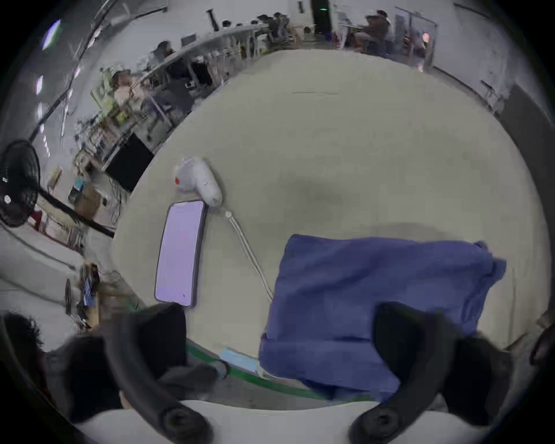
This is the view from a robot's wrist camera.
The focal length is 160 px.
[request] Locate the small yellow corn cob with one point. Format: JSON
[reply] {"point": null}
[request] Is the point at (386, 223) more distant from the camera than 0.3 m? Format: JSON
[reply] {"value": false}
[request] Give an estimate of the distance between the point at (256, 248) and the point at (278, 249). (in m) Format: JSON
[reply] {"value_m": 0.030}
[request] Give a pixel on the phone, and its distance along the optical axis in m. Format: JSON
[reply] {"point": [179, 252], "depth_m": 0.221}
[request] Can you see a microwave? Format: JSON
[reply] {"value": false}
